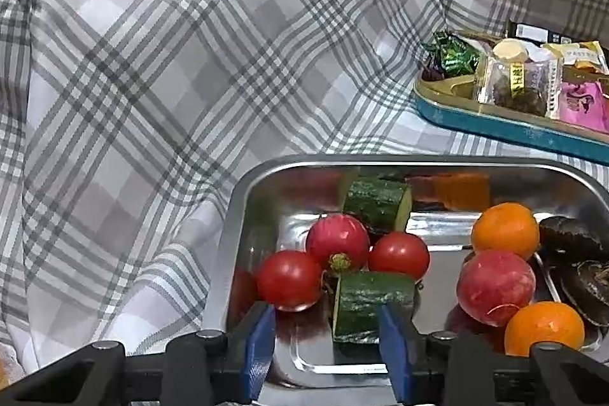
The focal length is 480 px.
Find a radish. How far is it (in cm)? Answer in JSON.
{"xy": [337, 241], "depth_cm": 25.2}
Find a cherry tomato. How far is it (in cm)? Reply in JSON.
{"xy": [289, 279], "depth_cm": 23.7}
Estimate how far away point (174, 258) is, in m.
0.252
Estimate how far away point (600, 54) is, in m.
0.474
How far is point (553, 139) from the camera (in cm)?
38.0
